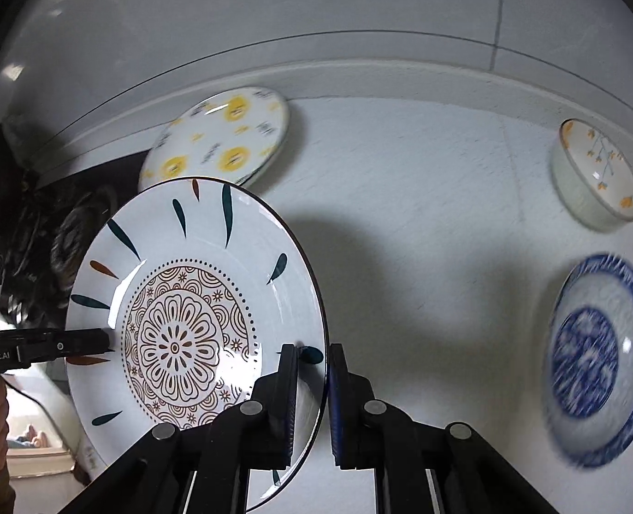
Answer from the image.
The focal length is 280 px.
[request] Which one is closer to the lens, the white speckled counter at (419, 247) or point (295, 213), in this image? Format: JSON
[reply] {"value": "white speckled counter at (419, 247)"}
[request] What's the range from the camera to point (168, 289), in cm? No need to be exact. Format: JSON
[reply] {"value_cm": 16}
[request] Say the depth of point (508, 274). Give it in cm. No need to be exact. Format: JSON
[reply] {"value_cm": 19}
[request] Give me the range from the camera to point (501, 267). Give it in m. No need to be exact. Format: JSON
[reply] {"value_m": 0.20}
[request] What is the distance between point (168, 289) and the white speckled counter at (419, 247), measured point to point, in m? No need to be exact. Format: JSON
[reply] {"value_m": 0.18}
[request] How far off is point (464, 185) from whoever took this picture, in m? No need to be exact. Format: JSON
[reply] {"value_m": 0.23}
